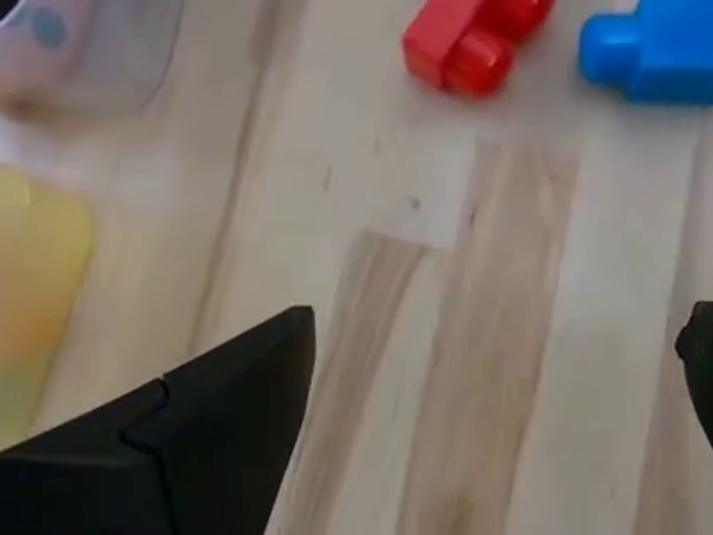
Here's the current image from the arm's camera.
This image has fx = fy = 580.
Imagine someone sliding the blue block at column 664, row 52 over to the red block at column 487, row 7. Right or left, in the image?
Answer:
Left
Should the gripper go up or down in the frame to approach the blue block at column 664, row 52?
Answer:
Up
